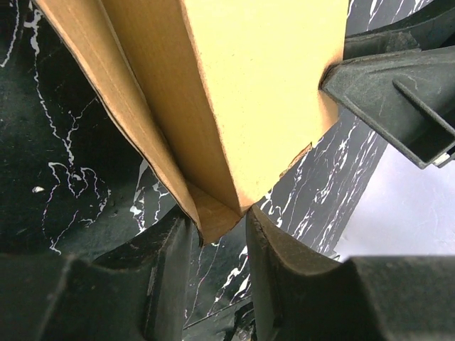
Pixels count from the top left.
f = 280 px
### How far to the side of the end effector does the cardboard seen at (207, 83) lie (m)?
left 0.003 m

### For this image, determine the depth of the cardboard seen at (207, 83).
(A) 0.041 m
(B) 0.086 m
B

